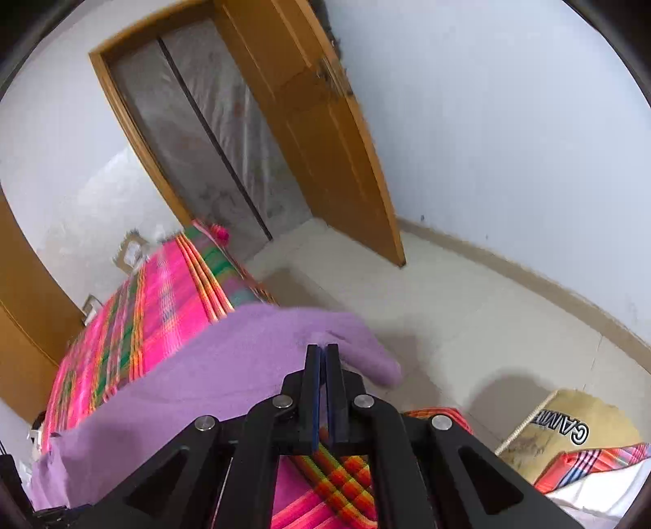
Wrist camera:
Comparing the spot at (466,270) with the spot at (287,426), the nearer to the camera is the spot at (287,426).
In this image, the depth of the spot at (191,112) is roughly 1.183 m.
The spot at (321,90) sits 0.744 m from the camera.
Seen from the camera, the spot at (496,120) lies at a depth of 0.514 m.
